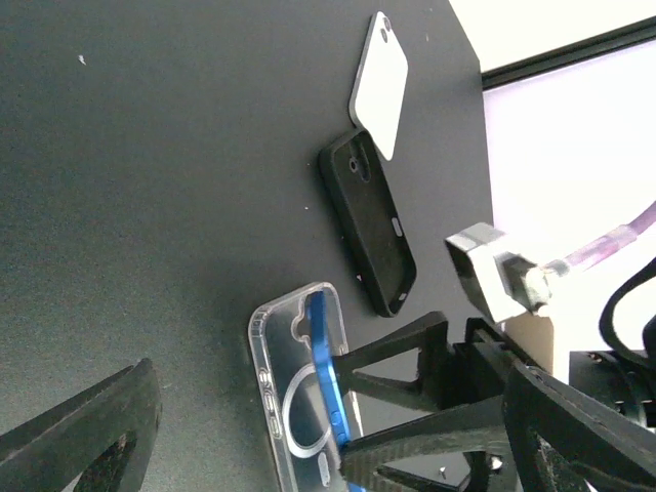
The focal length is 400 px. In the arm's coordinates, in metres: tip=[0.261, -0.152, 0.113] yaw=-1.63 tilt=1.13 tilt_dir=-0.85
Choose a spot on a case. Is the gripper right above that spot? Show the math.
Case: pixel (350, 164)
Spot straight below the gripper: (104, 371)
Error right in the image ≈ 0.164 m
Error up in the image ≈ 0.150 m
Image right, in the arm's axes = (cos(yaw), sin(yaw)) = (cos(-1.63), sin(-1.63)) = (-0.059, -0.998)
Image up, in the arm's axes = (-sin(yaw), cos(yaw)) = (0.998, -0.059)
Move = error right * image right + error up * image up = 0.164 * (-0.059, -0.998) + 0.150 * (0.998, -0.059) = (0.140, -0.173) m
New position = tip + move = (0.261, -0.152) + (0.140, -0.173) = (0.401, -0.325) m
Distance to move = sqrt(0.140^2 + (-0.173)^2) = 0.223 m
Lined up (within 0.02 m)? 0.223 >= 0.02, so no
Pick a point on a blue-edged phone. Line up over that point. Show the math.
Blue-edged phone: pixel (322, 356)
Spot straight below the gripper: (104, 371)
Error right in the image ≈ 0.068 m
Error up in the image ≈ 0.006 m
Image right, in the arm's axes = (cos(yaw), sin(yaw)) = (cos(-1.63), sin(-1.63)) = (-0.059, -0.998)
Image up, in the arm's axes = (-sin(yaw), cos(yaw)) = (0.998, -0.059)
Move = error right * image right + error up * image up = 0.068 * (-0.059, -0.998) + 0.006 * (0.998, -0.059) = (0.002, -0.068) m
New position = tip + move = (0.261, -0.152) + (0.002, -0.068) = (0.263, -0.220) m
Distance to move = sqrt(0.002^2 + (-0.068)^2) = 0.068 m
Lined up already (within 0.02 m)? 0.068 >= 0.02, so no
